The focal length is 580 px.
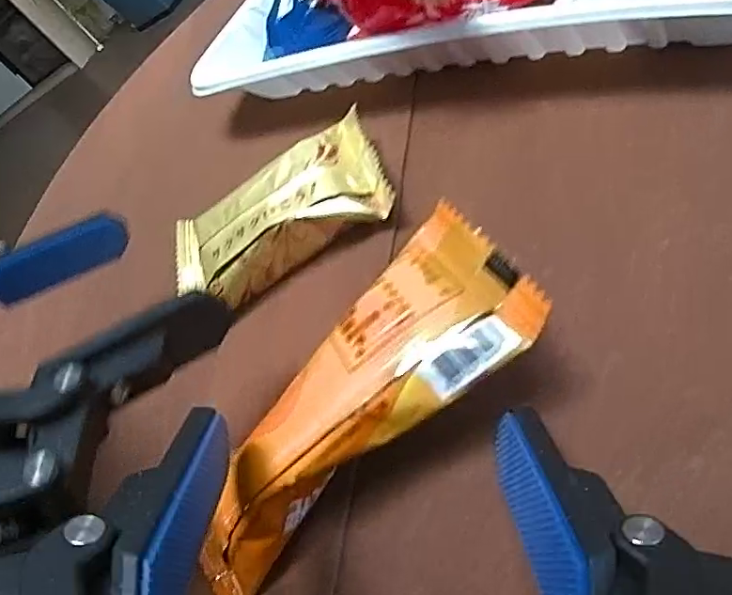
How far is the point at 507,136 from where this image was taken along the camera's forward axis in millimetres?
183

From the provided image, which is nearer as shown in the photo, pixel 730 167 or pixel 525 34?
pixel 730 167

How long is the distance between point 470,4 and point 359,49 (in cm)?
4.5

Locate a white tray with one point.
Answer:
(453, 57)

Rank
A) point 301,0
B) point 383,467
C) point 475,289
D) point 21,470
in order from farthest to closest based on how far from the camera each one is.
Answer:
point 301,0
point 383,467
point 475,289
point 21,470

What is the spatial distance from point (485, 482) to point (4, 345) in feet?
1.07

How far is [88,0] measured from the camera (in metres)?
2.30

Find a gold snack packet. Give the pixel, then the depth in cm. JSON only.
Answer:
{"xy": [284, 222], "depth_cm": 18.3}

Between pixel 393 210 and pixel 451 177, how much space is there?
0.02m

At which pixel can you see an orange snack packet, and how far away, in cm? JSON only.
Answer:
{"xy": [387, 372], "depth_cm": 12.6}

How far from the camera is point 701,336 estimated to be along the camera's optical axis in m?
0.13

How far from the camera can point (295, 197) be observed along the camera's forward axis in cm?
18.6

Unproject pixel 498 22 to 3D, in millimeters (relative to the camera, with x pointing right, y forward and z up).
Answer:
(42, 165, 87)

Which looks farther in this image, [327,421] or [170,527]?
[327,421]

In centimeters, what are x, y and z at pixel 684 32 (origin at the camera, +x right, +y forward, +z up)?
(10.1, 14.8, 8.2)

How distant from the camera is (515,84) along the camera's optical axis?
0.19m

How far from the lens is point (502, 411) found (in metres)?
0.15

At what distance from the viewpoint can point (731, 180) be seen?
0.14 meters

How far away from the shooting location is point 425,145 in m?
0.20

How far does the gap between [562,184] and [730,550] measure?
0.373 ft
